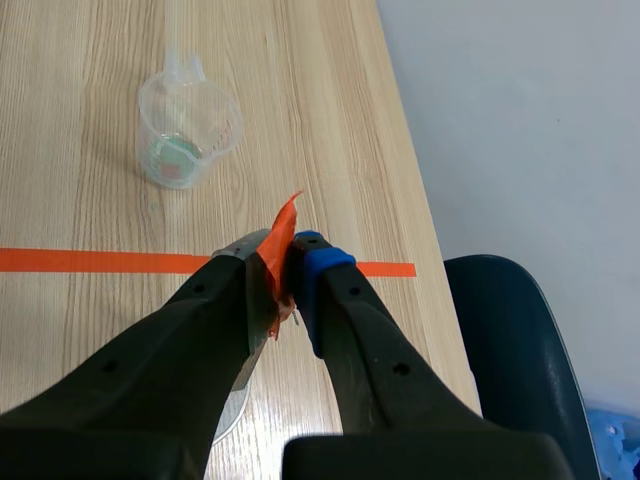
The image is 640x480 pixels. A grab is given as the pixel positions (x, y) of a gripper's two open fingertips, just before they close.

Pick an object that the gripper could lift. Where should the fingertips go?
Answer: [[119, 142], [161, 122]]

